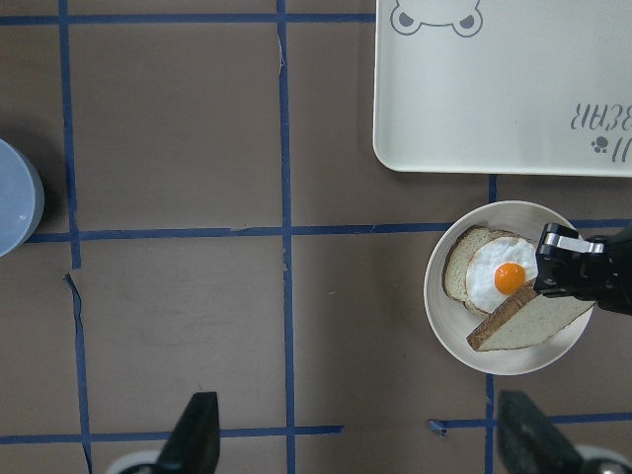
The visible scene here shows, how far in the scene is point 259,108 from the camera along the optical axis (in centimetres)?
51.8

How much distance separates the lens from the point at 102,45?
19.96 inches

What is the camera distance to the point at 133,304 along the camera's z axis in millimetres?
528

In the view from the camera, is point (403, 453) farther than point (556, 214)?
Yes

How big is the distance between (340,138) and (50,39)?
338 millimetres

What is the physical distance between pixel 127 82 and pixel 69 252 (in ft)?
0.666

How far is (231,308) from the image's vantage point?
53.2cm

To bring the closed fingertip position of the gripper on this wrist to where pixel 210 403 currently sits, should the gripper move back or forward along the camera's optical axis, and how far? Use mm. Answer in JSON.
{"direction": "back", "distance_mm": 22}

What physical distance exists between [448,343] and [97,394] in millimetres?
411

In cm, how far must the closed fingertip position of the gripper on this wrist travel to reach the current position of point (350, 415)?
41.5

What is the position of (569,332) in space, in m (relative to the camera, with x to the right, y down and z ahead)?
(0.288, 0.107, 0.525)

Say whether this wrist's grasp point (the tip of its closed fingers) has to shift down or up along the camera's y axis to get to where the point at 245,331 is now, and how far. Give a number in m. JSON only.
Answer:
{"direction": "down", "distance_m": 0.050}

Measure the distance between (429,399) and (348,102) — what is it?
362 mm

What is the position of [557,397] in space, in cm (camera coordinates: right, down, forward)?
(28.9, 19.2, 55.4)

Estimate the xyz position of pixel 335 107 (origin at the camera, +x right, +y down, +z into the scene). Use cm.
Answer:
(1.9, -15.0, 52.1)

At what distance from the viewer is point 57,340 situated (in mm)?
527

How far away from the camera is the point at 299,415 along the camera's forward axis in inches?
21.40

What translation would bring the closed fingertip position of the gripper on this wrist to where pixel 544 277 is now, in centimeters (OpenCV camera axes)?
(16.7, -2.6, 20.4)

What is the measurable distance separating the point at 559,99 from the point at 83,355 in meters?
0.625

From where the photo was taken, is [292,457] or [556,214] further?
[292,457]

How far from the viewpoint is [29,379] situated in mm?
529

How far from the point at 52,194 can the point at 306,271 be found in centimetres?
30.0

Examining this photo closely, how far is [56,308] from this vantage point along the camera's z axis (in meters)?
0.524

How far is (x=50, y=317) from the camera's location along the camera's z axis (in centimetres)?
52.5
